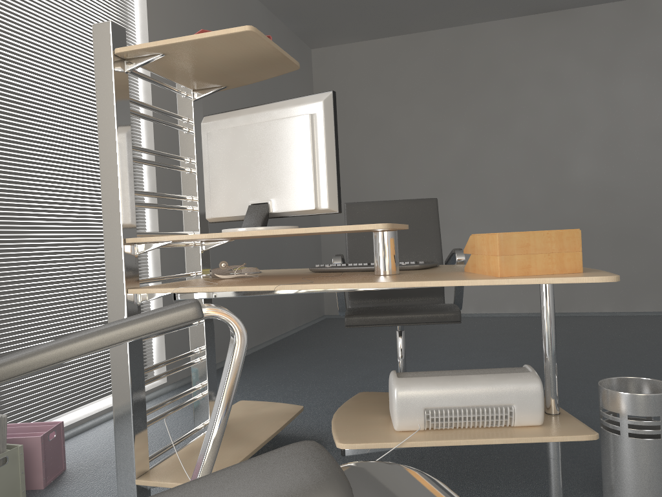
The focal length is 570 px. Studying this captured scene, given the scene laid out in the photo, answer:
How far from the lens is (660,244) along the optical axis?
17.7 feet

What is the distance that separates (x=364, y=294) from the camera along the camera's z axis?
2.89 meters

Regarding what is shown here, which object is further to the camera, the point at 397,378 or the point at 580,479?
the point at 580,479

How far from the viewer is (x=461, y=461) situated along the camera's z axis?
2.15 m

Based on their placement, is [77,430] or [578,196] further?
[578,196]

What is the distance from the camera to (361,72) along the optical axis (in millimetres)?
6217

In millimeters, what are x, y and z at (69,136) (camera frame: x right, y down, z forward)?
(-1306, -560, 2864)

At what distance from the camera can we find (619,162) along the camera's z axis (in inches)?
216

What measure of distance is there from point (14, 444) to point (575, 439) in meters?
1.84

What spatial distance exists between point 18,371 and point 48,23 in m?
2.70

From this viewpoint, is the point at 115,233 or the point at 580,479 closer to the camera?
the point at 115,233

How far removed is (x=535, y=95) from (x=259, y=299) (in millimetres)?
3396

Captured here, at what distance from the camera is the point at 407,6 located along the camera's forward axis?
17.4ft

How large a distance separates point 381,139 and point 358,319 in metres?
4.07

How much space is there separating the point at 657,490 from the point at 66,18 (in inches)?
125

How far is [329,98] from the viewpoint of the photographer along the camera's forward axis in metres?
1.75

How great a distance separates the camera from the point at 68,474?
222 cm

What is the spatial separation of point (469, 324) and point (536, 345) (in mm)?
1169

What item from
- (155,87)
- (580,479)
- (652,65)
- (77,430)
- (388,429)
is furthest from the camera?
(652,65)

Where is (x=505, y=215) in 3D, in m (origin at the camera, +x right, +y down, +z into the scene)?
(1.77, -0.34, 5.81)

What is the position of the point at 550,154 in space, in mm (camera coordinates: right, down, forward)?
(2172, -931, 5673)

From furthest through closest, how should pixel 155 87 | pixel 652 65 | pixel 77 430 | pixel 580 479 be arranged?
pixel 652 65 → pixel 155 87 → pixel 77 430 → pixel 580 479

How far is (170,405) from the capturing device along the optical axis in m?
3.12
